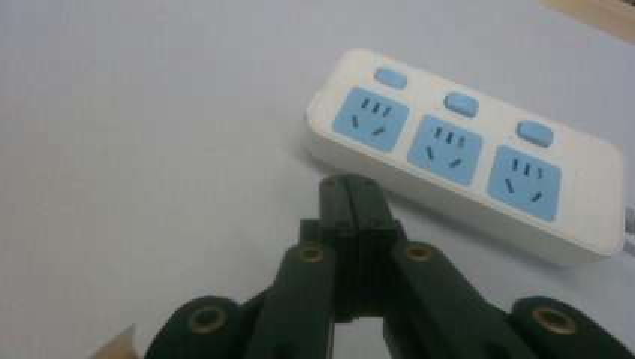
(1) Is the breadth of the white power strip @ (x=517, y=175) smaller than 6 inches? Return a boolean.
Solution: true
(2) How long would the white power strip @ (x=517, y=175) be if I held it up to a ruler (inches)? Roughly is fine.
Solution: 6 inches
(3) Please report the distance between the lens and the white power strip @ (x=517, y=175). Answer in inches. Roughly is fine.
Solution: 6 inches
